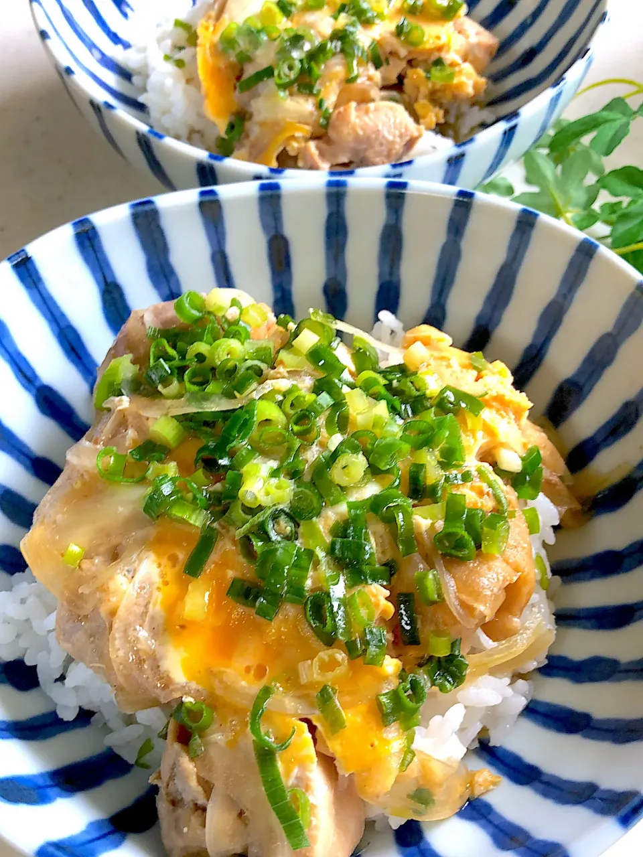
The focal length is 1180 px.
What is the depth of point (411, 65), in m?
0.43
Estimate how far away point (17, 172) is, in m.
0.45
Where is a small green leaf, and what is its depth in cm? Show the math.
Position in the image: (582, 128)
Opposite edges: (550, 146), (615, 112)
Span in the image = sqrt((615 - 550)^2 + (146 - 112)^2) = 73 px
Physical span ≈ 2.6 cm
Depth = focal length * physical span / span in the image = 1180 * 2.6 / 73 = 42.0 cm
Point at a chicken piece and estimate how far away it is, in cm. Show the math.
Position in the image: (476, 584)
Opposite edges: (418, 611), (532, 560)
Span in the image = sqrt((532 - 418)^2 + (611 - 560)^2) = 125 px
Physical span ≈ 2.8 cm
Depth = focal length * physical span / span in the image = 1180 * 2.8 / 125 = 26.4 cm
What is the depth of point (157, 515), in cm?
26.7
